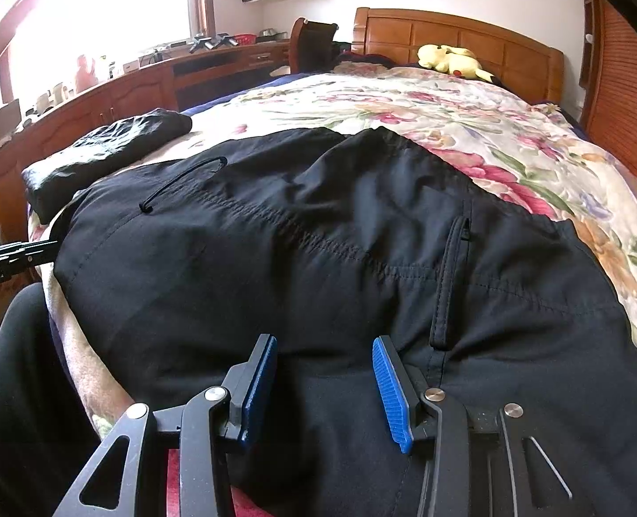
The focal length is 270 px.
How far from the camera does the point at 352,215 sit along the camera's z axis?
18.2 cm

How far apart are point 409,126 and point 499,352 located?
1.392 feet

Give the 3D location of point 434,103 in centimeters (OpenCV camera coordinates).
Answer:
(31.0, -42.2, 61.8)

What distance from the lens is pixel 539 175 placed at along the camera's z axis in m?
0.319

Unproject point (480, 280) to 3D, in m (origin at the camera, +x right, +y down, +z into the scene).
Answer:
(0.096, 0.013, 0.144)

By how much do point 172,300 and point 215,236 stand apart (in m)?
0.046

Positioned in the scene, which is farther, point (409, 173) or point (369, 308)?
point (409, 173)

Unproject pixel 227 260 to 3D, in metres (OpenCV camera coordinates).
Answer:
(-0.051, 0.001, 0.148)

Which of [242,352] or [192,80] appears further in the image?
[192,80]

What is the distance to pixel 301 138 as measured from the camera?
24.6cm

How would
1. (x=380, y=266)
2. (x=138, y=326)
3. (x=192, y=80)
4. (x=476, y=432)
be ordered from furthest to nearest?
(x=192, y=80), (x=380, y=266), (x=138, y=326), (x=476, y=432)

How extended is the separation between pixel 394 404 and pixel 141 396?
12.0 centimetres

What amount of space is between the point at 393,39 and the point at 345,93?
122.1cm

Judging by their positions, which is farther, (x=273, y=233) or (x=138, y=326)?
(x=273, y=233)

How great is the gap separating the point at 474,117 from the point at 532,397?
2.200ft

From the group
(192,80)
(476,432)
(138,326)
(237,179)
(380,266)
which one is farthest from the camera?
(192,80)

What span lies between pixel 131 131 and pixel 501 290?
569 millimetres

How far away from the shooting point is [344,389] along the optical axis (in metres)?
0.115

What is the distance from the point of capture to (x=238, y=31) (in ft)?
5.066

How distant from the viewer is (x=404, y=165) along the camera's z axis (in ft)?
0.749

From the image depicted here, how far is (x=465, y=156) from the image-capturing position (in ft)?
1.126

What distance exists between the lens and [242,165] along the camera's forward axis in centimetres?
21.3

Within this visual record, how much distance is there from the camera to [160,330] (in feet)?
0.394
